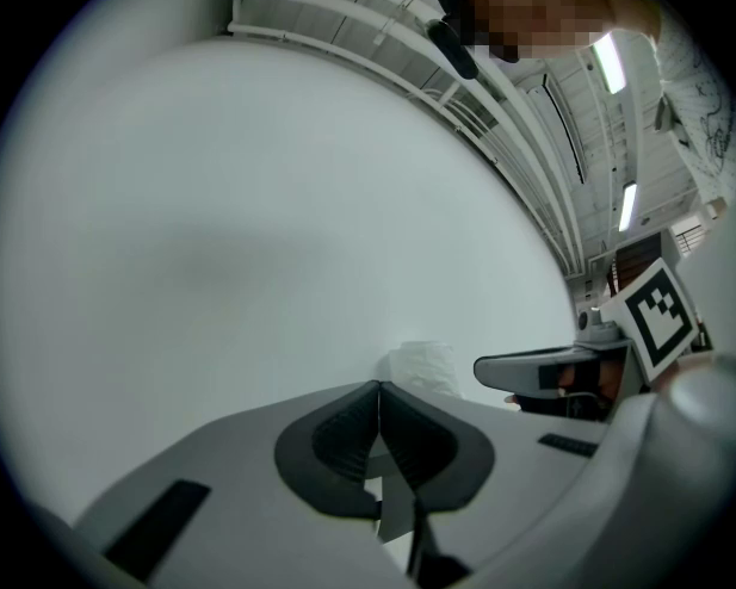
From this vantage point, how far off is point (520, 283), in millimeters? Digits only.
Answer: 588
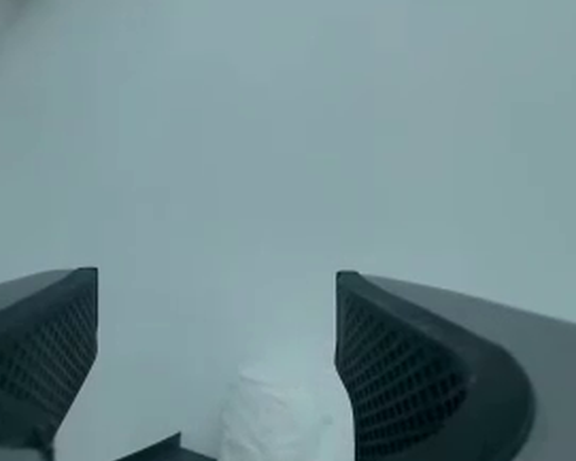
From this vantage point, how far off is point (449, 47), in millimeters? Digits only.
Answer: 284
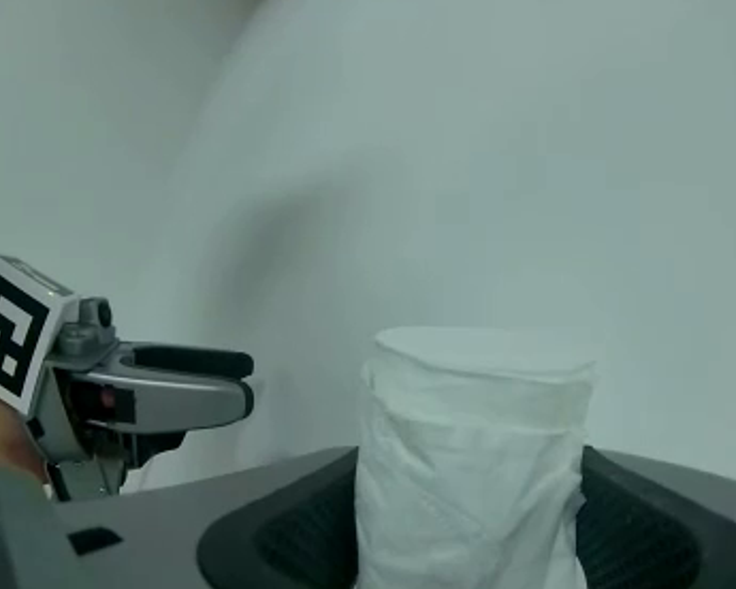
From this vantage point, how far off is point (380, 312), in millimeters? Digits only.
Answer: 221
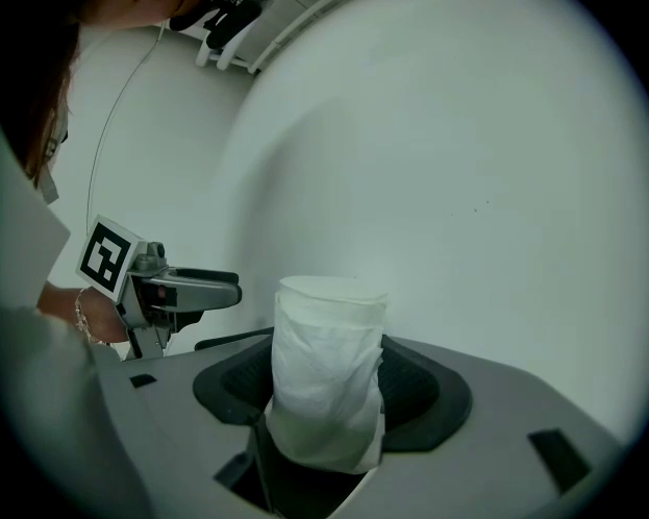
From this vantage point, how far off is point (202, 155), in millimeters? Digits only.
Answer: 721
